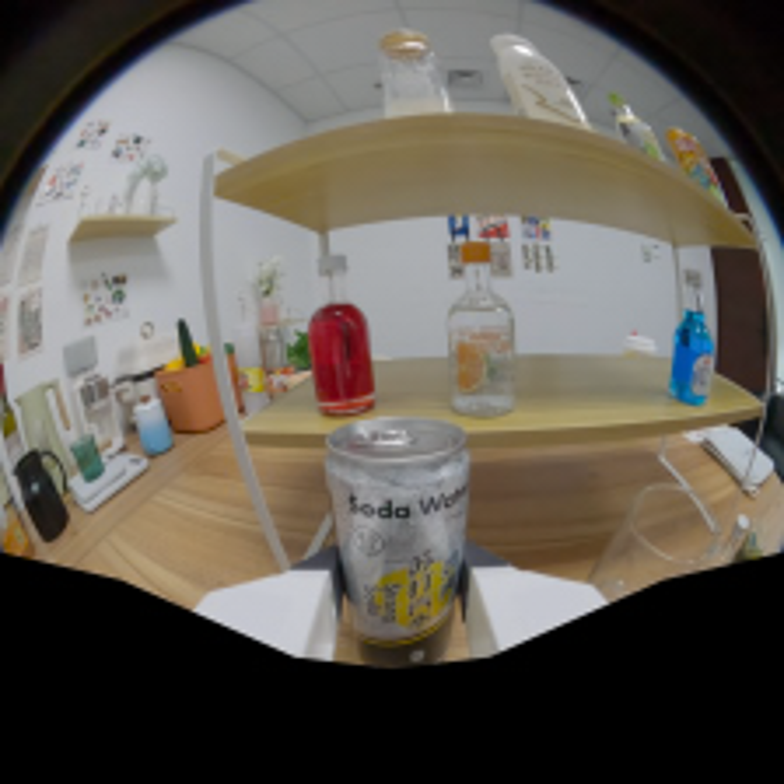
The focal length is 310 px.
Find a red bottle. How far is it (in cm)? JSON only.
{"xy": [337, 337], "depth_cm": 17.2}
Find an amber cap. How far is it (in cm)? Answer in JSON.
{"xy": [470, 250], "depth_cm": 15.1}
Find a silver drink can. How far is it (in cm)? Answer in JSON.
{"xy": [397, 488], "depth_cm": 8.2}
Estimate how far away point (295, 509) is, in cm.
34.2
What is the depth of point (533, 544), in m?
0.249
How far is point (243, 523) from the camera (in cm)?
31.3
